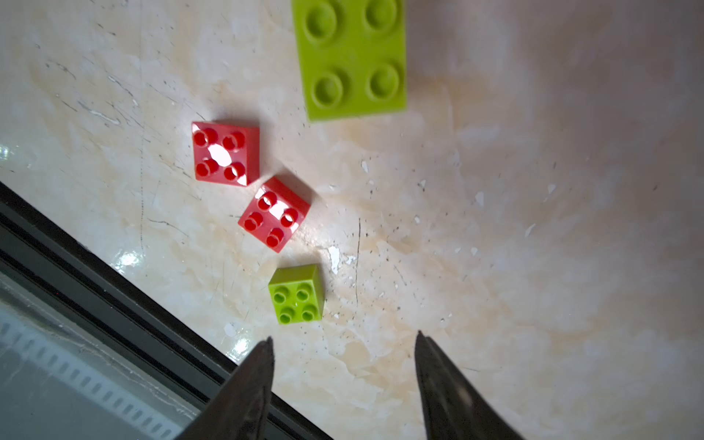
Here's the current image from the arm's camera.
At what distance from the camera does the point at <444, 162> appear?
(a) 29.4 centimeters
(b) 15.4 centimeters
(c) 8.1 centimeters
b
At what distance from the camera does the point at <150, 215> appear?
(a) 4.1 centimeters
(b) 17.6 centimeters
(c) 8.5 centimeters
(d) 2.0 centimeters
b
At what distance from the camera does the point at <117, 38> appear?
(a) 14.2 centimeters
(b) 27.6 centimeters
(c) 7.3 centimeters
a
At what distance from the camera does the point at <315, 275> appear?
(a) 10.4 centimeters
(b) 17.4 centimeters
b
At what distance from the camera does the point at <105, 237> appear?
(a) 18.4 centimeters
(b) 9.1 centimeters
a
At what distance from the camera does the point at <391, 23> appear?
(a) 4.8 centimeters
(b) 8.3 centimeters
b
